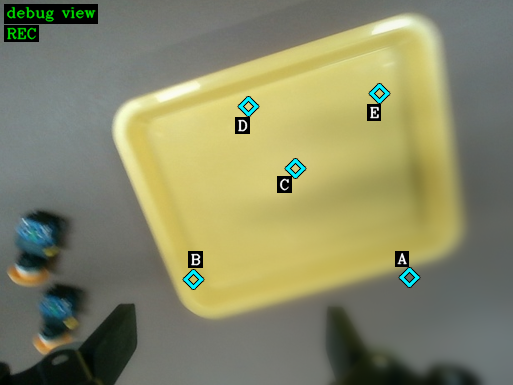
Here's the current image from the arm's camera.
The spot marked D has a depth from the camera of 354 millimetres.
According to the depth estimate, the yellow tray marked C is 373 millimetres from the camera.
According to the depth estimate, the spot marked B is 398 millimetres from the camera.
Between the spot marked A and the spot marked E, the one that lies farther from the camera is the spot marked A.
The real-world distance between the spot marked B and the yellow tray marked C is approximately 184 millimetres.
